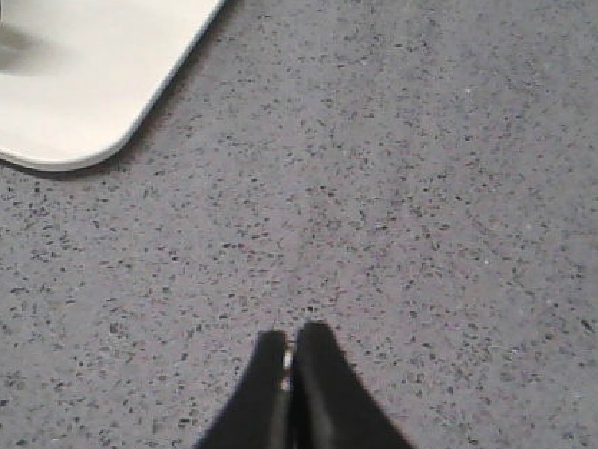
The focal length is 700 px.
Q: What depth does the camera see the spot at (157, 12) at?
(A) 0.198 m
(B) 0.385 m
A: B
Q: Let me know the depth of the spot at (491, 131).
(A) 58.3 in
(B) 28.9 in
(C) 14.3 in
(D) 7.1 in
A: C
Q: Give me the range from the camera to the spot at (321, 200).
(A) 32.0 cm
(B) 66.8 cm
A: A
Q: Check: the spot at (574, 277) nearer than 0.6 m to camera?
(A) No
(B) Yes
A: B
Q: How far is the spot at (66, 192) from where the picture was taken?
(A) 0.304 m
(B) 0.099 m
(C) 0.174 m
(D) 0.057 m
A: A
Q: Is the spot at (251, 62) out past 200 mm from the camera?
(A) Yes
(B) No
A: A
